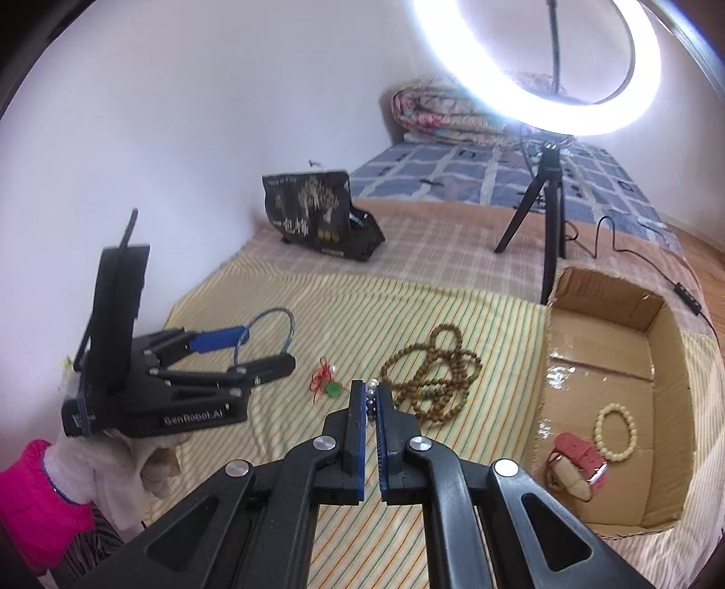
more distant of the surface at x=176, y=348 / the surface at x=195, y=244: surface at x=195, y=244
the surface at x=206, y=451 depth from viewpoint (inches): 10
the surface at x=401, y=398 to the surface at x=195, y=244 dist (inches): 19
